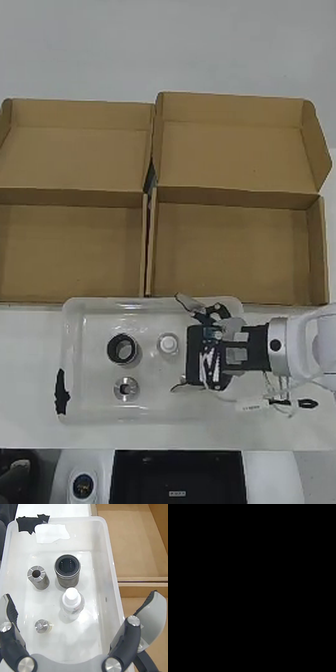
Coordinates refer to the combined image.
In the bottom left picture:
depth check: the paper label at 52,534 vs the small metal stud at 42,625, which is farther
The paper label, by depth.
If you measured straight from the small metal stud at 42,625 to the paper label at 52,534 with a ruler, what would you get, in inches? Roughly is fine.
About 8 in, straight-line.
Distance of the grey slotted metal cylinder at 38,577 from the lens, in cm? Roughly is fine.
About 24 cm from the camera.
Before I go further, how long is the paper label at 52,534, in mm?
My estimate is 73 mm.
